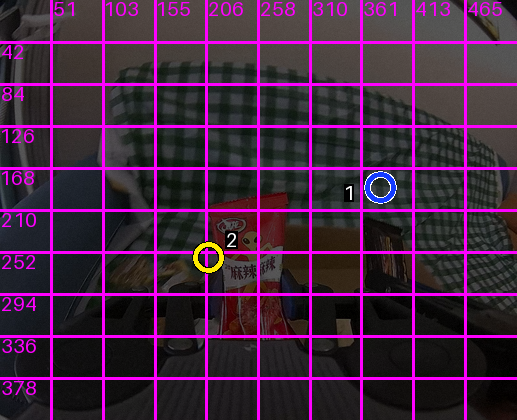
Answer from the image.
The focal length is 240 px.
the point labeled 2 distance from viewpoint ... 50.3 centimeters
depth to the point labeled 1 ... 67.7 centimeters
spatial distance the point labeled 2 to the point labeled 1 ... 55.6 centimeters
